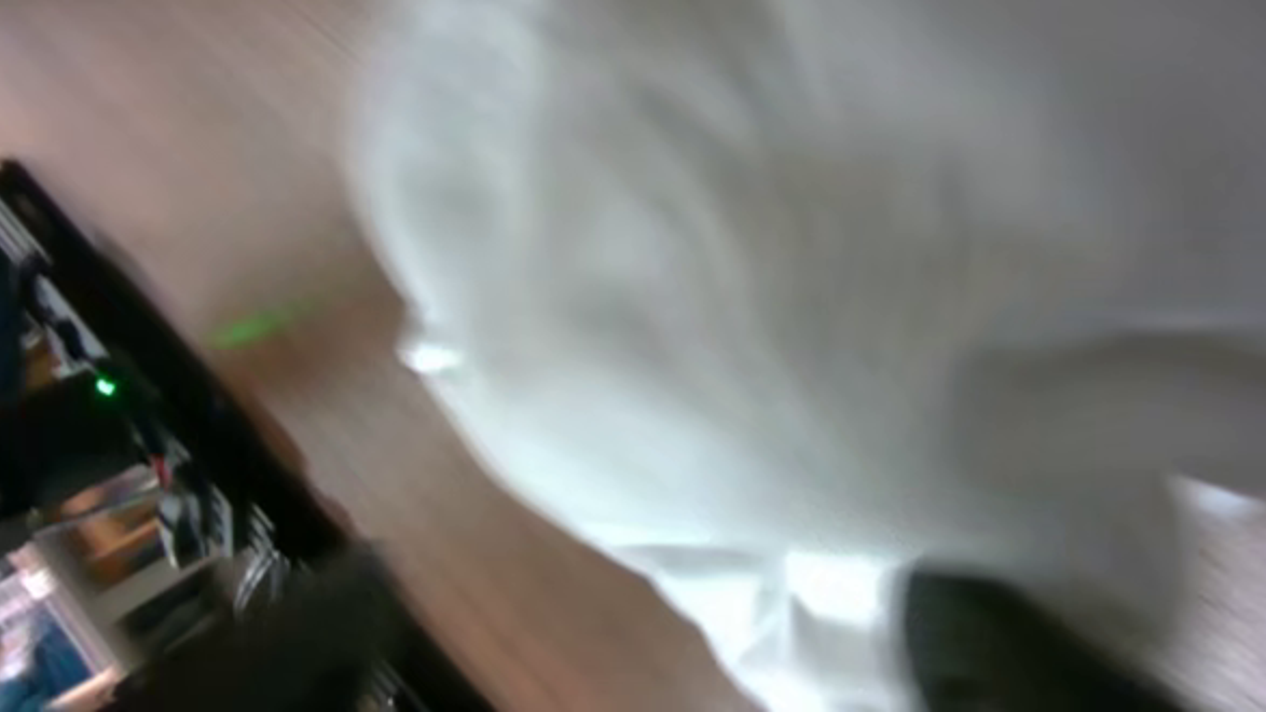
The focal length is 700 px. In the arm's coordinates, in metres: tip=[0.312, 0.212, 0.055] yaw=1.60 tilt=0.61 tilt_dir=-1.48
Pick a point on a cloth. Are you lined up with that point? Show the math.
Cloth: at (850, 212)
Going straight down, the gripper lands at: (819, 384)
Error right in the image ≈ 0.001 m
Error up in the image ≈ 0.035 m
Image right, in the arm's axes = (cos(yaw), sin(yaw)) = (cos(1.60), sin(1.60)) = (-0.029, 1.000)
Image up, in the arm's axes = (-sin(yaw), cos(yaw)) = (-1.000, -0.029)
Move = error right * image right + error up * image up = 0.001 * (-0.029, 1.000) + 0.035 * (-1.000, -0.029) = (-0.035, 0.000) m
Target = tip + move = (0.312, 0.212) + (-0.035, 0.000) = (0.277, 0.212) m
Distance to move = sqrt((-0.035)^2 + 0.000^2) = 0.035 m
Lined up (within 0.02 m)? 0.035 >= 0.02, so no
